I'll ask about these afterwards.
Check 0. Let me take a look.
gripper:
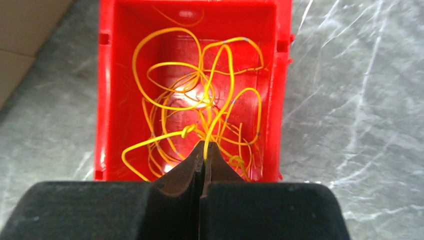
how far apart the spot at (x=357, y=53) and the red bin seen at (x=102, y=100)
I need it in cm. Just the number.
21.8
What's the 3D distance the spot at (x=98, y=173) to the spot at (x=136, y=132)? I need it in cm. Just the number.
4.4
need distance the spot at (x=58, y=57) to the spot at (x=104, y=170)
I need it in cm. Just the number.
15.5
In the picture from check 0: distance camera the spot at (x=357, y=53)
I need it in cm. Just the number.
19.9
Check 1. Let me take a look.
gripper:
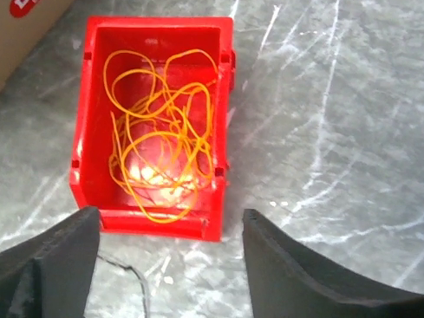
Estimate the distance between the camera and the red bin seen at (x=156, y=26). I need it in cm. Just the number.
29.9
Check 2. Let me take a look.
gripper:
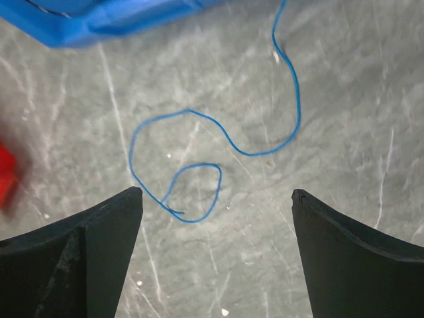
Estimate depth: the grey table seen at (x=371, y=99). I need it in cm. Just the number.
19.8
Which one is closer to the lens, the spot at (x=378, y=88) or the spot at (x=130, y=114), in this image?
spot at (x=378, y=88)
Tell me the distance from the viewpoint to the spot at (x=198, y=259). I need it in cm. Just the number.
30.0
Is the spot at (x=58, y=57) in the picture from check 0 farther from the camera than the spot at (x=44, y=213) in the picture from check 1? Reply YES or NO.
NO.
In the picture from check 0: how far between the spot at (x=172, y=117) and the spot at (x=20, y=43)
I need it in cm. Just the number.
14.9
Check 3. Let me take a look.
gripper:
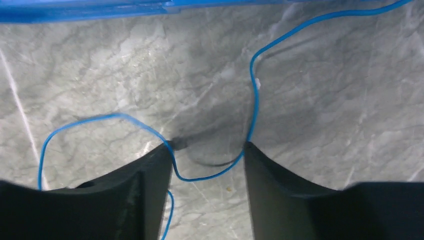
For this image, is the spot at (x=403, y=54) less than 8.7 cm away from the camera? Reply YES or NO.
NO.
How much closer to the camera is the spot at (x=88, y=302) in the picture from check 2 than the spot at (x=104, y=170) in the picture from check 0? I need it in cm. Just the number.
4.9
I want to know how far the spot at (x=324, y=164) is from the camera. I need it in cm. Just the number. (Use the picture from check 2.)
22.4
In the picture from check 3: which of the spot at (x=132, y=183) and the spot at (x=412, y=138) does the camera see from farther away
spot at (x=412, y=138)
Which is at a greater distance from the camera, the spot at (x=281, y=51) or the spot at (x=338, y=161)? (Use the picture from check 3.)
spot at (x=338, y=161)
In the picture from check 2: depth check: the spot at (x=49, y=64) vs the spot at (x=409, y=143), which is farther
spot at (x=49, y=64)
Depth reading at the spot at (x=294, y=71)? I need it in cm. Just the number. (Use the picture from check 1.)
37.2
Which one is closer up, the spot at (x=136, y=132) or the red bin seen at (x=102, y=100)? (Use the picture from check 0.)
red bin seen at (x=102, y=100)
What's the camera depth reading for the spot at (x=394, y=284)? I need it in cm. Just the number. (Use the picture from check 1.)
34.2
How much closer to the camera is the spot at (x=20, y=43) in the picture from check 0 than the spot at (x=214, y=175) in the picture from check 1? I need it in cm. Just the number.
9.0
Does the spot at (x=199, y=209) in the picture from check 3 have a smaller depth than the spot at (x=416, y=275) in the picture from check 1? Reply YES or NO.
YES.
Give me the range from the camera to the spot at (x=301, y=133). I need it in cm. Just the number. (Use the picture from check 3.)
15.0
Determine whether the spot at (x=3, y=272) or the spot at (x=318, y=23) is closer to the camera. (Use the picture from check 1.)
spot at (x=3, y=272)
